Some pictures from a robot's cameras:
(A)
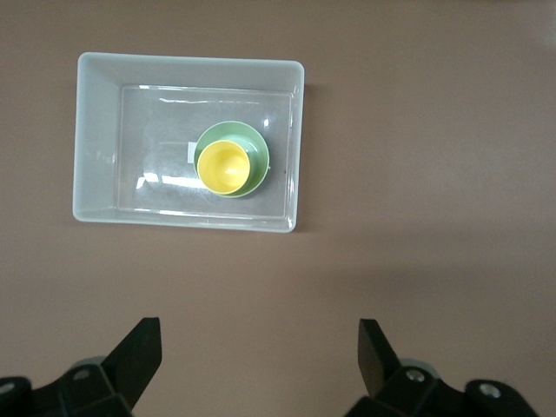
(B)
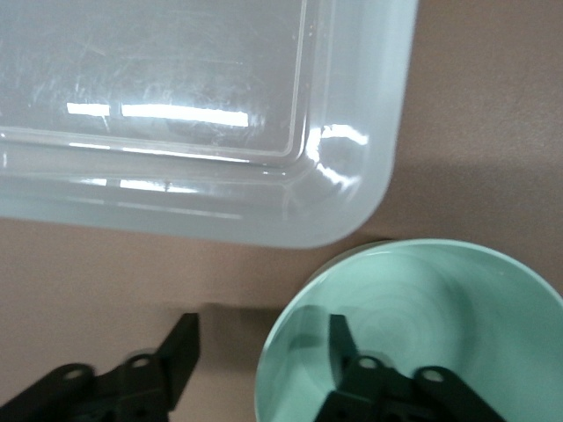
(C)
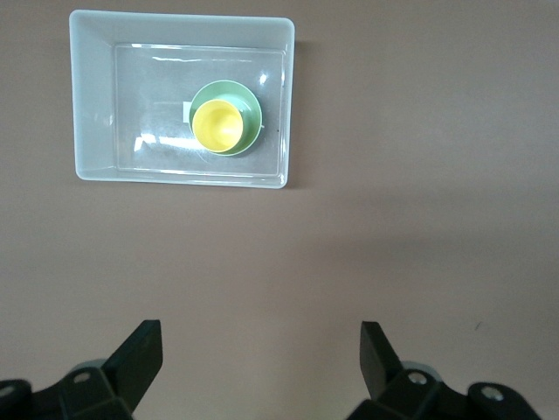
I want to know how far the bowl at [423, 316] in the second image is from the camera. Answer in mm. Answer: 163 millimeters
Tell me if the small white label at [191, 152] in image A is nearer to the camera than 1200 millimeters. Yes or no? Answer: yes
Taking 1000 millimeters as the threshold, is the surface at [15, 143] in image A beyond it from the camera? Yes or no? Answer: no
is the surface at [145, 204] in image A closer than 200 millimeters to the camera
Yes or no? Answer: no
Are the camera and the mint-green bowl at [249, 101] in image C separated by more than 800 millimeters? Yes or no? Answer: no
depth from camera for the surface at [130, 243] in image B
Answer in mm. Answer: 159 millimeters
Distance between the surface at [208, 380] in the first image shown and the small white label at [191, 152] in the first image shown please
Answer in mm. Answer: 395 millimeters
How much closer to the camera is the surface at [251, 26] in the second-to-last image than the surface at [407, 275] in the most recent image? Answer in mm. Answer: 484 millimeters
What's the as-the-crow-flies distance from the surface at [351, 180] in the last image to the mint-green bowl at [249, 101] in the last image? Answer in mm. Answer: 223 millimeters
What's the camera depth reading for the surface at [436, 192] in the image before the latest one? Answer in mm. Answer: 154 millimeters
